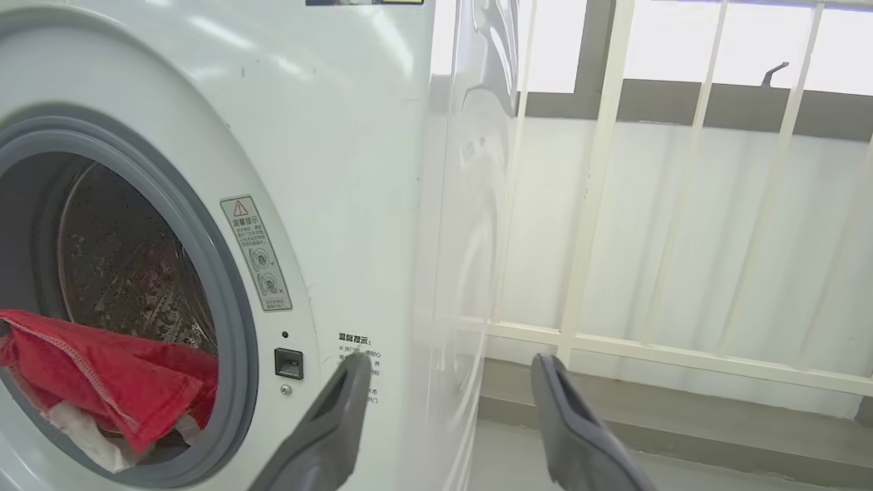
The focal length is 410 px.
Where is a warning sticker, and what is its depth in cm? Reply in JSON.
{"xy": [240, 210], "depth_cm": 27.9}
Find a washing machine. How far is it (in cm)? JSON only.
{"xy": [207, 169], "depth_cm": 27.6}
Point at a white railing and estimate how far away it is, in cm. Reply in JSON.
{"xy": [713, 360], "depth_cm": 104.9}
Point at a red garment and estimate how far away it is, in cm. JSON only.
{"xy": [133, 379], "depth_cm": 33.8}
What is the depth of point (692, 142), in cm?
97.3
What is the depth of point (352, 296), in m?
0.253
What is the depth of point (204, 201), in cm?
28.5
